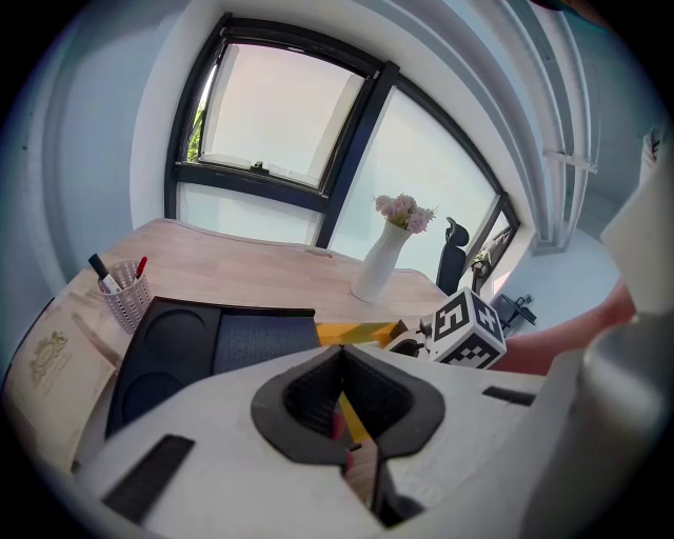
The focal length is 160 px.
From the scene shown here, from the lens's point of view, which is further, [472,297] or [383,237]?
[383,237]

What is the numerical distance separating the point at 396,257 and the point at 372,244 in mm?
777

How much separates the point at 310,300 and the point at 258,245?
0.980 ft

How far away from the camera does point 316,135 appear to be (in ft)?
2.572

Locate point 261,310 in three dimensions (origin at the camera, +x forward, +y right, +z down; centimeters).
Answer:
(22.7, -12.0, 6.3)

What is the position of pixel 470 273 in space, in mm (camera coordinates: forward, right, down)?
(1689, 1664, 48)

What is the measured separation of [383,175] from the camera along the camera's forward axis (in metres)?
0.926

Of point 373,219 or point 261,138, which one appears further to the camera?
point 373,219

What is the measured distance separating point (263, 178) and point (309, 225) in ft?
1.230

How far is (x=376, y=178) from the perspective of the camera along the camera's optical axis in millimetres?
927

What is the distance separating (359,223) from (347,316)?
812mm

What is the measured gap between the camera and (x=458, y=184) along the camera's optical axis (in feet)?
3.506

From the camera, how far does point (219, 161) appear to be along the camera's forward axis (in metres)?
0.724

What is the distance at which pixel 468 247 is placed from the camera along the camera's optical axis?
60.30 inches

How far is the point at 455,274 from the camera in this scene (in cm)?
95.7

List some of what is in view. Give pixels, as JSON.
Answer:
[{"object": "pen cup", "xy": [124, 296]}]

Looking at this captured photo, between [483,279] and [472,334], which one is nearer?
[472,334]

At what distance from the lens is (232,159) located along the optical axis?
74.9 cm
